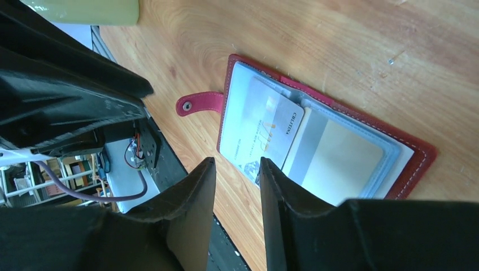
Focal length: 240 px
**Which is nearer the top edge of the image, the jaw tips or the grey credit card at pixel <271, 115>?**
The grey credit card at pixel <271, 115>.

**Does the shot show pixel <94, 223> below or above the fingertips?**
Below.

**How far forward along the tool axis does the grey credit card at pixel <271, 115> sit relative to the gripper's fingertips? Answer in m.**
Roughly 0.044 m.

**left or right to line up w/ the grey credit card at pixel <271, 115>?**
Right.

